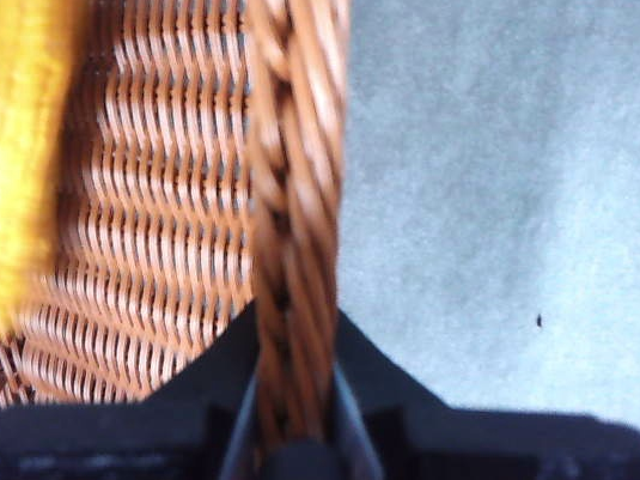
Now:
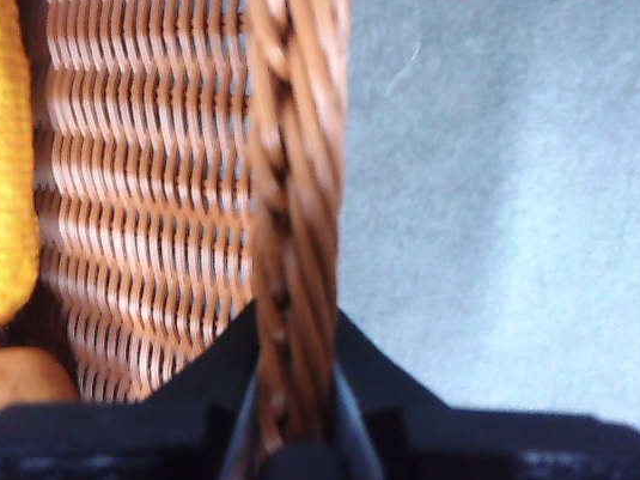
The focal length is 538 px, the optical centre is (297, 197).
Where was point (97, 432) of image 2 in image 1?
on the gripper
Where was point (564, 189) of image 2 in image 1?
out of view
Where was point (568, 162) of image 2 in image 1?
out of view
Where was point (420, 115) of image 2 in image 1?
out of view
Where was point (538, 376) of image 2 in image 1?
out of view
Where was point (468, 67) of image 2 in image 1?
out of view
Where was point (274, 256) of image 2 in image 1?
moved
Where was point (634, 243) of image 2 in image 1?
out of view
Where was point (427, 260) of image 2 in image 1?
out of view
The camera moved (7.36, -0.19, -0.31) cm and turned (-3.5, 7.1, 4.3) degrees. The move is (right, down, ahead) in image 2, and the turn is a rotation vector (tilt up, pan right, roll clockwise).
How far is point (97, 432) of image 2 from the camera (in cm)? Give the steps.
Match in image 1: it moves with the camera, so can't triangulate
Estimated depth ≈ 5.4 cm
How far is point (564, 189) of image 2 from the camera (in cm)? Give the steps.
Match in image 1: out of view, so can't triangulate
Estimated depth ≈ 21.9 cm
